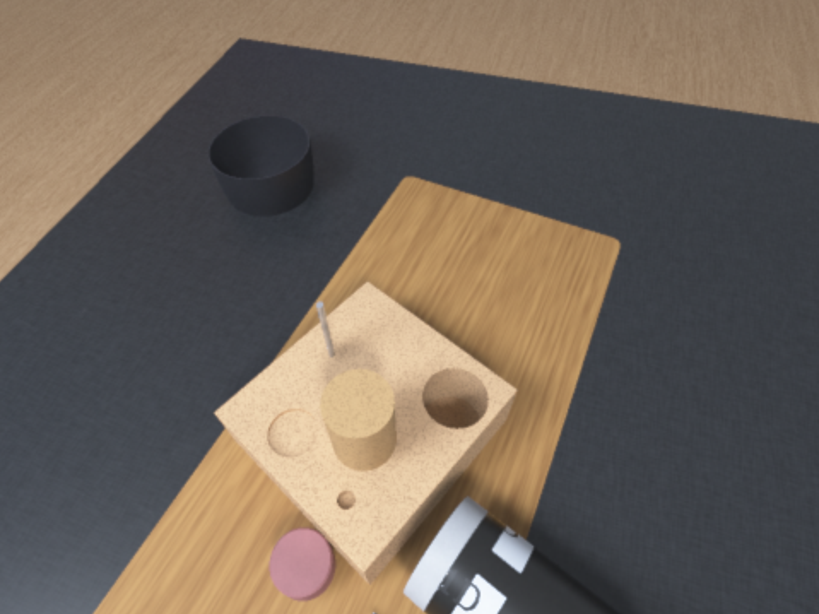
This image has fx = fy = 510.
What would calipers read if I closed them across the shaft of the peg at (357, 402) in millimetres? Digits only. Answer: 43
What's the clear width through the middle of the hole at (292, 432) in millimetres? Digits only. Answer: 34
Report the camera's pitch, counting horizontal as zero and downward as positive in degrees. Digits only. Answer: 55
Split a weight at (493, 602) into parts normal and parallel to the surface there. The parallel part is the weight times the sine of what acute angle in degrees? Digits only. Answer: 18
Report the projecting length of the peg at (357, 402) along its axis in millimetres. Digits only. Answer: 58
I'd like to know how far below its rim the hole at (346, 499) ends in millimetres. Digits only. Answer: 7
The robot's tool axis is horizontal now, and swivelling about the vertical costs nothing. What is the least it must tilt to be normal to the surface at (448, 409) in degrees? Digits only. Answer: 90
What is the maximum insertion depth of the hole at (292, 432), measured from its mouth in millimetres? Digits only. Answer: 4
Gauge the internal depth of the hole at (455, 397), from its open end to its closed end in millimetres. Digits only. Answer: 47
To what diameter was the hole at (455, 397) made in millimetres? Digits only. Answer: 46
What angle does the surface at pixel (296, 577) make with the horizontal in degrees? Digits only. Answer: 0
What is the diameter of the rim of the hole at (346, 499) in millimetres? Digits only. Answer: 12
